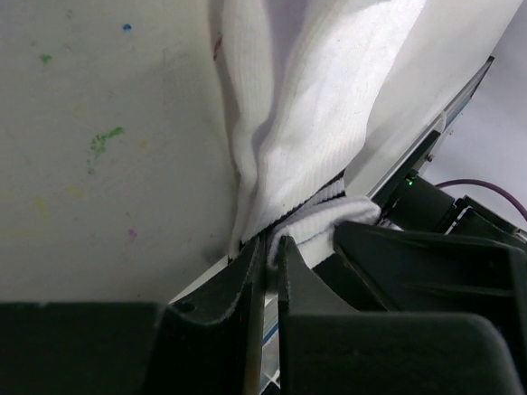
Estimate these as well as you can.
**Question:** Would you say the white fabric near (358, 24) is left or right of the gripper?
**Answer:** right

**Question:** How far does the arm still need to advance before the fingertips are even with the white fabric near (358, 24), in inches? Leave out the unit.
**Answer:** 0.9

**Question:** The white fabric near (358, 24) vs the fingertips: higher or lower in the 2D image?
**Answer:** higher

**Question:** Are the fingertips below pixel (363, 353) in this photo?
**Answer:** no

